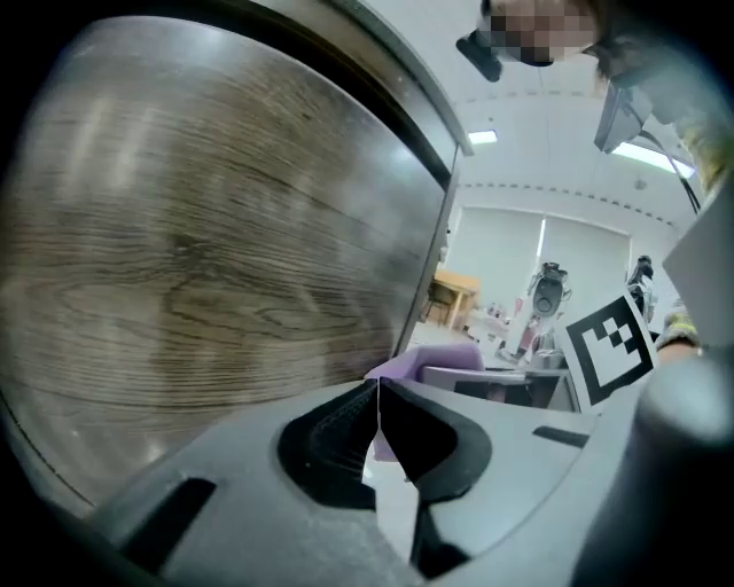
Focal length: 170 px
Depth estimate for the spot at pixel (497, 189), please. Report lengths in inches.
104.5 inches
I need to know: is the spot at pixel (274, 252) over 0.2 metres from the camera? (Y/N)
N
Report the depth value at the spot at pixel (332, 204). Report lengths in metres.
0.088 metres
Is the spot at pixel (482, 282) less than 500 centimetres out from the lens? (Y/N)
Y
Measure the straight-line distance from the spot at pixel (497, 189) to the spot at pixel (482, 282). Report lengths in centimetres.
187.5 centimetres
